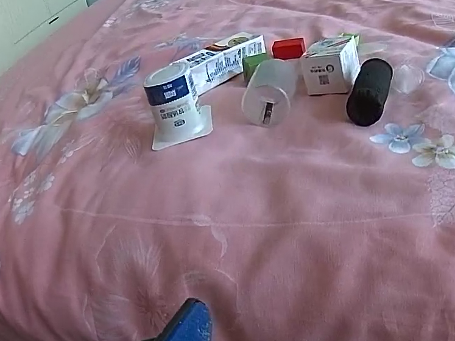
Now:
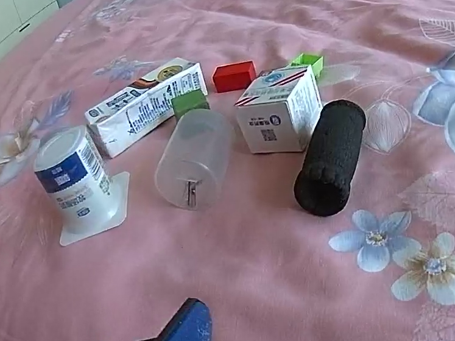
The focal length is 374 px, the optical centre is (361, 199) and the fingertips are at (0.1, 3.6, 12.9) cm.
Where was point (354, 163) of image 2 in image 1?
[386, 96]
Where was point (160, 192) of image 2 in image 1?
[243, 112]
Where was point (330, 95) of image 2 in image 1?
[367, 57]
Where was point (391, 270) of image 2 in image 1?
[412, 153]
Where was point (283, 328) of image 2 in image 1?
[340, 180]
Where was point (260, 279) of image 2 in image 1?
[322, 156]
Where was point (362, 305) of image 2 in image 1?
[393, 168]
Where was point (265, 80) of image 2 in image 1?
[320, 44]
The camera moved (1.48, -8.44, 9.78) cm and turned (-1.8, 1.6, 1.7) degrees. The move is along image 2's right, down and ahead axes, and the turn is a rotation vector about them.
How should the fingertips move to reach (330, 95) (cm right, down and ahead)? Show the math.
Same point in image 1: (367, 57)
Lens distortion: too large to triangulate
Depth by eye: about 30.7 cm
Right of the camera: about -2.6 cm
Down from the camera: about -8.8 cm
From the fingertips = (right, down, depth) - fingertips = (-2.6, -8.8, 30.7) - (0.1, 3.6, 12.9) = (-2.7, -12.4, 17.8) cm
Between the fingers? no
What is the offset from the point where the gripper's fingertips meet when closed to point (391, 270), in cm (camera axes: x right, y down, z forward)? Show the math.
Same point in image 1: (412, 153)
Lens distortion: small
Without the rotation = (412, 153) rotated by (1.8, -1.6, -1.7) degrees = (400, 140)
Disparity in y = 140 - 270 = -130 px
Pixels from centre = 140 - 199 = -59 px
Depth = (focal length * move down - pixels from centre * move ahead) / disparity = (374 * (-8.44) - (-59) * 9.78) / (-130) = (-3156.56 - (-577.02)) / (-130) = -2579.54 / (-130) = 19.8 cm
Right of the camera = (x - centre x) * depth / focal length = (391 - 361) * 19.8 / 374 = 1.6 cm
Down from the camera = (y - centre y) * depth / focal length = (270 - 199) * 19.8 / 374 = 3.8 cm
From the fingertips = (right, down, depth) - fingertips = (1.6, 3.8, 19.8) - (0.1, 3.6, 12.9) = (1.5, 0.2, 6.9) cm
Between the fingers? no
